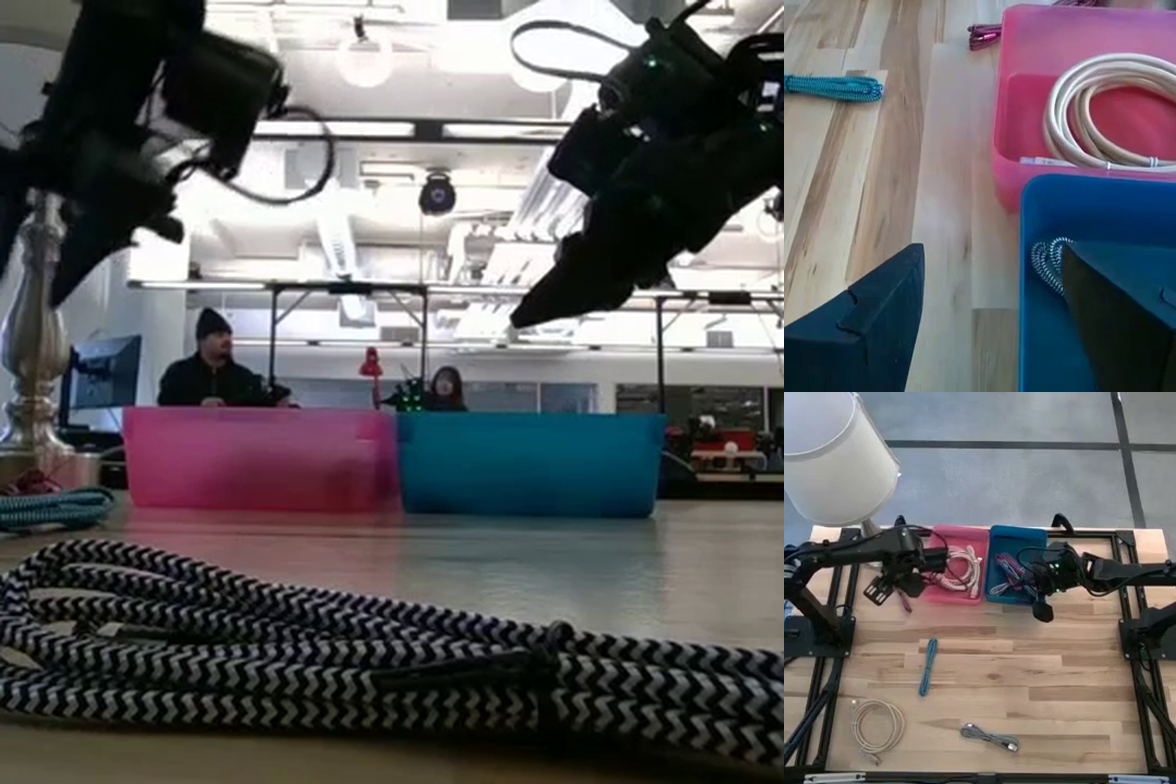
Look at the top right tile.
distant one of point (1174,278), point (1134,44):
point (1134,44)
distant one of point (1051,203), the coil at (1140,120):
the coil at (1140,120)
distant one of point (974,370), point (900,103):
point (900,103)
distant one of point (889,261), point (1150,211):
point (1150,211)
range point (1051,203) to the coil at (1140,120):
16.5cm
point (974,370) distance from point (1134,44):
32.1cm
